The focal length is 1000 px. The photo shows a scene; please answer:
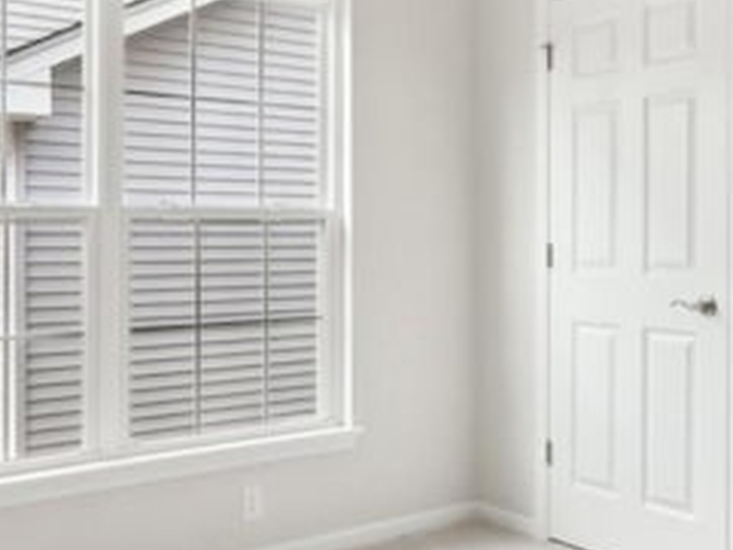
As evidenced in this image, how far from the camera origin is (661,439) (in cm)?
346

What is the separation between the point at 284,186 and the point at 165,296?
62 cm

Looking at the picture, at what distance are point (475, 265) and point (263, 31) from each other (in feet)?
4.36

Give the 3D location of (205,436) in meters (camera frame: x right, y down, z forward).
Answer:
(-0.57, 0.57, 3.59)

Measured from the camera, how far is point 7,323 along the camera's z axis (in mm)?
3186

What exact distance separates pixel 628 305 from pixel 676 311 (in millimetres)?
218

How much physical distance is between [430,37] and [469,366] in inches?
54.7

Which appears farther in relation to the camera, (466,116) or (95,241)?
(466,116)

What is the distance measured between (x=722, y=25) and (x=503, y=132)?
3.61 feet

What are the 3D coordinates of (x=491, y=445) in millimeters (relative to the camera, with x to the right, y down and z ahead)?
(527, 711, 4208)

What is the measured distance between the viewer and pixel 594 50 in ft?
11.9

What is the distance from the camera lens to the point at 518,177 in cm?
401

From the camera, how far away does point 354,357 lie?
390cm

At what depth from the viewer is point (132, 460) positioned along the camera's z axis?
337 cm

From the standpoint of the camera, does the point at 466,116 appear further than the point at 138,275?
Yes

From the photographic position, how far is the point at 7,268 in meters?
3.18

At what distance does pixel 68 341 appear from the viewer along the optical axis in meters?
3.31

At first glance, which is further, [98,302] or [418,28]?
[418,28]

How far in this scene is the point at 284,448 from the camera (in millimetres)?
3690

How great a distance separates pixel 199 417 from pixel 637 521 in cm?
160

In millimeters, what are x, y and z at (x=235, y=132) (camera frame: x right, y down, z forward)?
(-473, -523, 3628)
